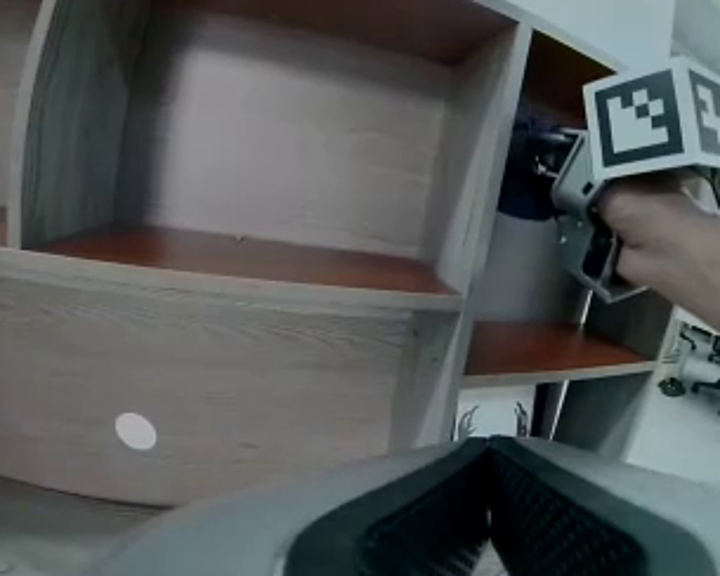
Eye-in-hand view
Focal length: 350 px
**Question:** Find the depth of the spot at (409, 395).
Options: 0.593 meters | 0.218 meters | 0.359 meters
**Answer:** 0.359 meters

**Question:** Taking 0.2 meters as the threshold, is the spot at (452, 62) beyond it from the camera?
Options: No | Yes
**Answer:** Yes

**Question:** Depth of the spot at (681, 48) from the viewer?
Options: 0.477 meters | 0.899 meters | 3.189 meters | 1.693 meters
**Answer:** 1.693 meters

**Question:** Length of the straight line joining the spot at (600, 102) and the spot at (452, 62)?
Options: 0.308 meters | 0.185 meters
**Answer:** 0.185 meters

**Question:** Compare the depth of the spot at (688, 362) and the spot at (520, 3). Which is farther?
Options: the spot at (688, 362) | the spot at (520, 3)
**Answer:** the spot at (688, 362)

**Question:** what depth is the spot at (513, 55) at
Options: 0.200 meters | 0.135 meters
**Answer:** 0.200 meters

